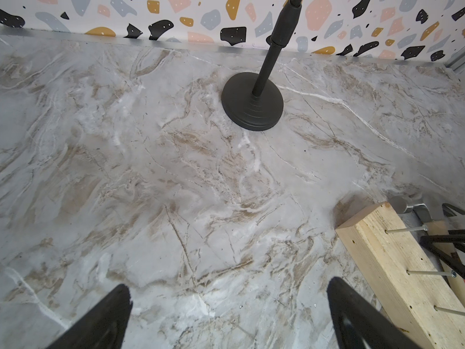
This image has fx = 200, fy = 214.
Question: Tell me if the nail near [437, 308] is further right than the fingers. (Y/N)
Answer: Y

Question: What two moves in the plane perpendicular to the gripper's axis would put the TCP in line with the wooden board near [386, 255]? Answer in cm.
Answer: 22.0 cm to the right, 11.1 cm down

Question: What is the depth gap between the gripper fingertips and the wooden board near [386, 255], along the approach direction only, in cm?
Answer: 12.9 cm

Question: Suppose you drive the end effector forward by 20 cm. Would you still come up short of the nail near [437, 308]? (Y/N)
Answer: N

